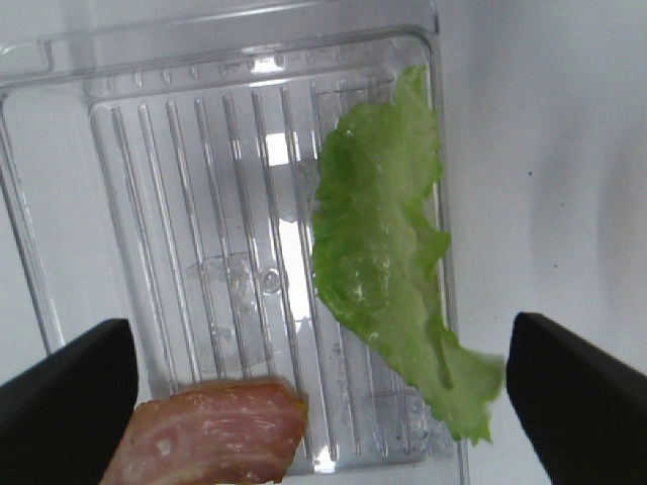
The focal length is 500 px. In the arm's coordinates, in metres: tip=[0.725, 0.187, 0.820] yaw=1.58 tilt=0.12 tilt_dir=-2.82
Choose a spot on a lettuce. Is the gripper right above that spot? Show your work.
Lettuce: at (378, 252)
Going straight down, the gripper lands at: (325, 249)
Error right in the image ≈ 0.021 m
Error up in the image ≈ 0.003 m
Image right, in the arm's axes = (cos(yaw), sin(yaw)) = (cos(1.58), sin(1.58)) = (-0.009, 1.000)
Image up, in the arm's axes = (-sin(yaw), cos(yaw)) = (-1.000, -0.009)
Move = error right · image right + error up · image up = 0.021 · (-0.009, 1.000) + 0.003 · (-1.000, -0.009) = (-0.003, 0.021) m
Target = tip + move = (0.725, 0.187) + (-0.003, 0.021) = (0.722, 0.208) m
Length of the move = √((-0.003)² + 0.021²) = 0.021 m
Lined up (within 0.02 m)? 0.021 ≥ 0.02, so no
